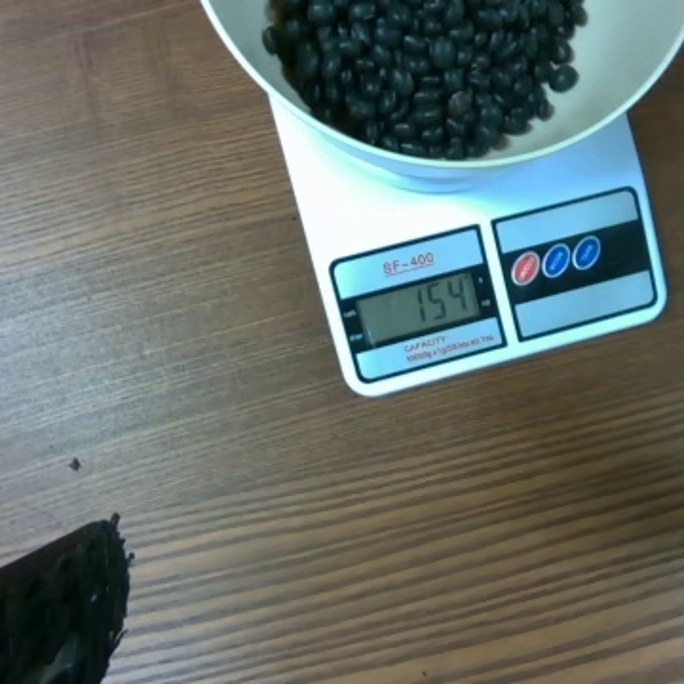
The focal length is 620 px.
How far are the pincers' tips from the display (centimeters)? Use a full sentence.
The display sits 18.1 centimeters from the gripper's fingertips.
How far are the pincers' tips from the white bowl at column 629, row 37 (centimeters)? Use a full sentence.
The white bowl sits 20.5 centimeters from the gripper's fingertips.
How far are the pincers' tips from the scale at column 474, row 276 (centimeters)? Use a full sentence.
The scale sits 18.9 centimeters from the gripper's fingertips.
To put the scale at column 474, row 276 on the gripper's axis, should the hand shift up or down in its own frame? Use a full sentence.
For pointing at the scale at column 474, row 276, the required vertical shift in gripper coordinates is down.
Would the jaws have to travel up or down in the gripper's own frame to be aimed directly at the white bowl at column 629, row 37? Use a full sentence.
In the gripper's own frame, the vertical direction toward the white bowl at column 629, row 37 is up.
